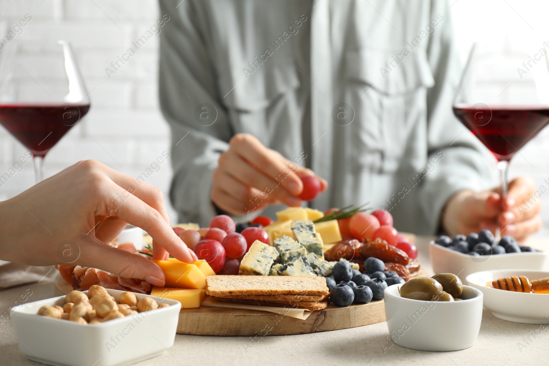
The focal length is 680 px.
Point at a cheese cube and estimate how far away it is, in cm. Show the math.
Pixel: (180, 296)
Opposite edges: (151, 291), (203, 299)
Apparent size = √((203 - 151)² + (299 - 291)²) = 53 px
True size ≈ 4.2 cm
Distance from the camera = focal length · true size / apparent size = 680 · 4.2 / 53 = 53.9 cm
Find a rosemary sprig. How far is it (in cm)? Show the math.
Pixel: (343, 213)
Opposite edges: (314, 221), (369, 207)
Apparent size = √((369 - 314)² + (221 - 207)²) = 57 px
True size ≈ 6.3 cm
Distance from the camera = focal length · true size / apparent size = 680 · 6.3 / 57 = 75.2 cm
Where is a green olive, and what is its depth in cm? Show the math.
Pixel: (421, 288)
Opposite edges: (400, 291), (442, 286)
Apparent size = √((442 - 400)² + (291 - 286)²) = 42 px
True size ≈ 3.2 cm
Distance from the camera = focal length · true size / apparent size = 680 · 3.2 / 42 = 51.8 cm
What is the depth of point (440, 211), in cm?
99.2
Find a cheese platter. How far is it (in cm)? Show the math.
Pixel: (272, 268)
Opposite edges: (58, 290), (418, 265)
Apparent size = √((418 - 58)² + (290 - 265)²) = 361 px
True size ≈ 31.0 cm
Distance from the camera = focal length · true size / apparent size = 680 · 31.0 / 361 = 58.4 cm
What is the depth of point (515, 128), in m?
0.68
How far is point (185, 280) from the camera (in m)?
0.56
